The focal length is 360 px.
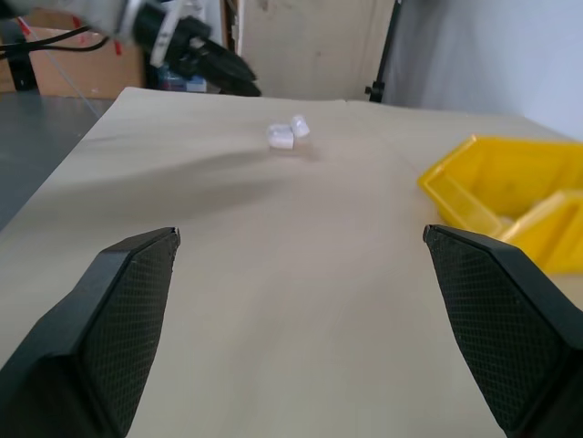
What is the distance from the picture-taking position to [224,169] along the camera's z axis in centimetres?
41.6

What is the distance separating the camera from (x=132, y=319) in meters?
0.071

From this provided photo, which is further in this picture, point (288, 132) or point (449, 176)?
point (288, 132)

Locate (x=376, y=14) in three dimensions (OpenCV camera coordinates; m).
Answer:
(0.301, -0.686, 1.196)

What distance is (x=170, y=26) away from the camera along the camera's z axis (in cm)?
34.5

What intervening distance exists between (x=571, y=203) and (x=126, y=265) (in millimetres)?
276

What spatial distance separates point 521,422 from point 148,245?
82 millimetres

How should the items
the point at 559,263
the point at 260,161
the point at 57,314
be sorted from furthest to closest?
the point at 260,161 → the point at 559,263 → the point at 57,314

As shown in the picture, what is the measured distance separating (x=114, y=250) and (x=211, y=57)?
0.338 meters

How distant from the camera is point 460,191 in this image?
312 millimetres

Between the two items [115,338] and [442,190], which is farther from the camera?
[442,190]

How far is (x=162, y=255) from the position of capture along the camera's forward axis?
0.291ft

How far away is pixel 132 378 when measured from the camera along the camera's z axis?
0.070 m

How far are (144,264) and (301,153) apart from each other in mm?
414

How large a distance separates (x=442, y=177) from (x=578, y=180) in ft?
0.508

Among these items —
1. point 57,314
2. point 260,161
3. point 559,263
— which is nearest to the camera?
point 57,314

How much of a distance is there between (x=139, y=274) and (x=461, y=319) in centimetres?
7.3

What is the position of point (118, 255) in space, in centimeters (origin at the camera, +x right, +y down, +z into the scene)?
(-3.5, 0.8, 7.4)

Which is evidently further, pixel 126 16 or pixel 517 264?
pixel 126 16

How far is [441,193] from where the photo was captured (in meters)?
0.336

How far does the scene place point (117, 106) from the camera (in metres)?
0.580

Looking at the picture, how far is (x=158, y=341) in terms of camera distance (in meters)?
0.084

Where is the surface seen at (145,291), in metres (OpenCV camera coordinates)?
(-0.031, 0.016, 0.077)
